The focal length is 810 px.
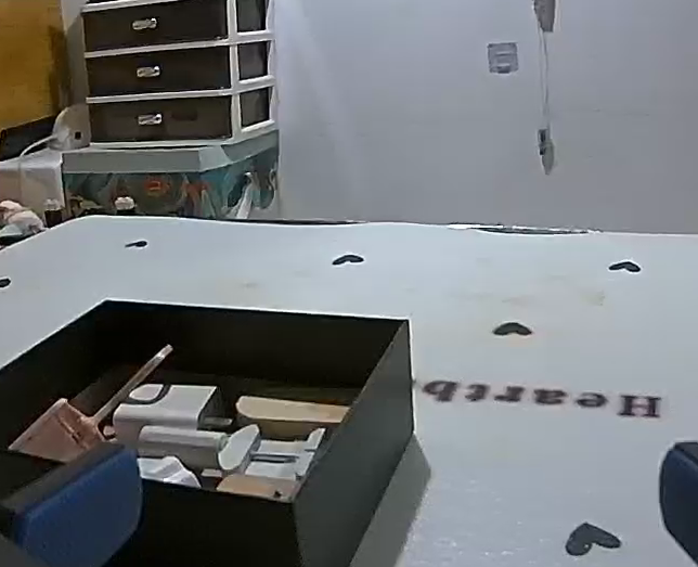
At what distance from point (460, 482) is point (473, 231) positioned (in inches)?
17.62

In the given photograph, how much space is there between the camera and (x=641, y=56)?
52.81 inches

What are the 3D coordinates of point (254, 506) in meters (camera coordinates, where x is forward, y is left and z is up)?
(0.277, 0.034, -0.079)

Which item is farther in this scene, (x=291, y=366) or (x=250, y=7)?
(x=250, y=7)

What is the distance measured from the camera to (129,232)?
0.905 metres

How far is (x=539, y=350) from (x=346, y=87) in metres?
1.121

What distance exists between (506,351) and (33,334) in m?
0.376

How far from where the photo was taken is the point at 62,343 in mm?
444

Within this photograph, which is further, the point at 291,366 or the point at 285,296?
the point at 285,296

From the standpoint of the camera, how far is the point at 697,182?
1.368m

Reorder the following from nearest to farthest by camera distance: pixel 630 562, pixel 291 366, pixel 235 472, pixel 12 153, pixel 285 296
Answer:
pixel 630 562 → pixel 235 472 → pixel 291 366 → pixel 285 296 → pixel 12 153

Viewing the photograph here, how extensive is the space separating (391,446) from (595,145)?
3.796ft

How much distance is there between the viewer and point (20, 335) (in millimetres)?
622

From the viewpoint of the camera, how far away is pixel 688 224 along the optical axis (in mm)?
1393

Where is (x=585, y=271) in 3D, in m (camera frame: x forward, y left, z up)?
(0.675, -0.203, 0.010)

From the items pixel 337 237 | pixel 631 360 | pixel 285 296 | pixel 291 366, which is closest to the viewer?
pixel 291 366

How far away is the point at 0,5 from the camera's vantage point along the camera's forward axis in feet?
5.057

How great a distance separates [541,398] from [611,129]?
41.65 inches

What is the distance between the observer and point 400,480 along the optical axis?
1.321 ft

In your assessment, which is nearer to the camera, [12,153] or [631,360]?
[631,360]

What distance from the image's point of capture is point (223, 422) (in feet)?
1.402

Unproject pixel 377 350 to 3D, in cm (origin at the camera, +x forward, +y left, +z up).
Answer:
(43.3, -1.5, -3.6)

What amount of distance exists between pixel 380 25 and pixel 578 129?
427 mm
